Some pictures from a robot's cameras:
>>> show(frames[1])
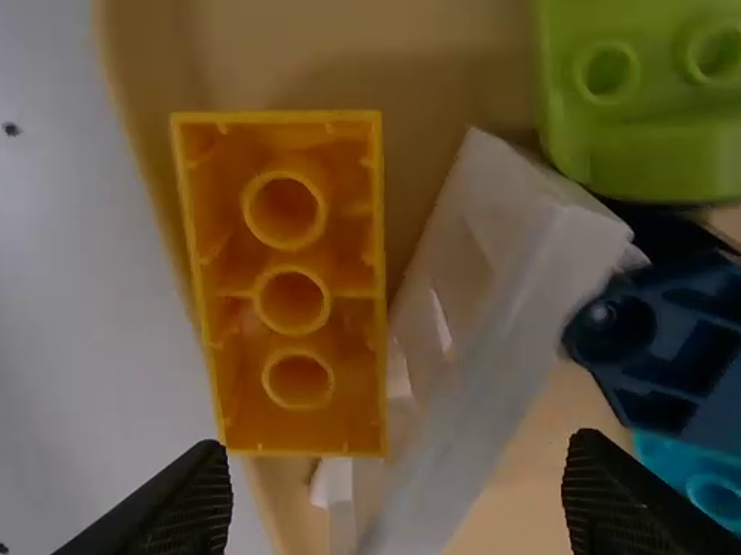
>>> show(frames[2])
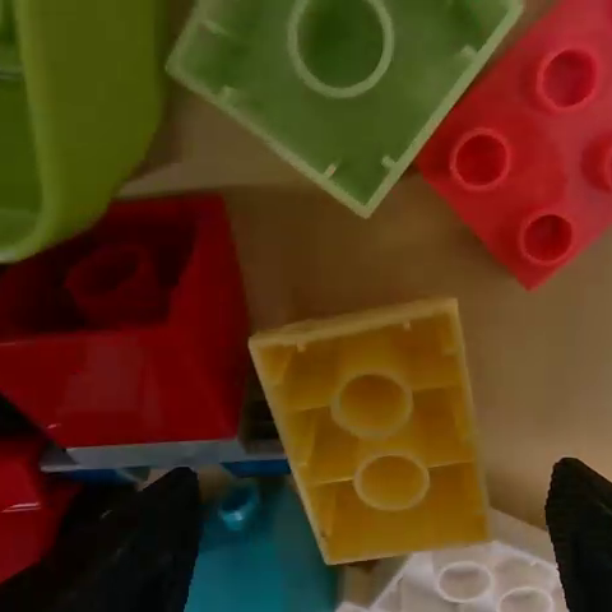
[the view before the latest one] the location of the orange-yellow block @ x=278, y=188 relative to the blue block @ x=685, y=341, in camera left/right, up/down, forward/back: 6.9 centimetres left, 2.6 centimetres up and 0.6 centimetres forward
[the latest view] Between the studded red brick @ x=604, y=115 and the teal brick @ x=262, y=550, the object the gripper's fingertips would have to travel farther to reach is the studded red brick.
